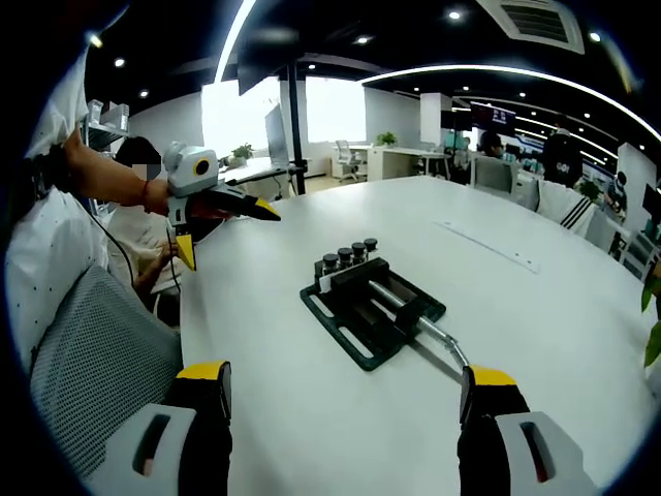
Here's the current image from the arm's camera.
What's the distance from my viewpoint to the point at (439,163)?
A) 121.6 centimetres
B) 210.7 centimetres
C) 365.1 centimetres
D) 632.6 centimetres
C)

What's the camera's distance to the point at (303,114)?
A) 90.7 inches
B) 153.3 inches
B)

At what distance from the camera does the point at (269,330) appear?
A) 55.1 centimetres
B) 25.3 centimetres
B)

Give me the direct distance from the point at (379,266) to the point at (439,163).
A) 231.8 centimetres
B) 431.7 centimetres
B)

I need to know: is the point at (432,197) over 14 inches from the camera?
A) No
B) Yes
B)

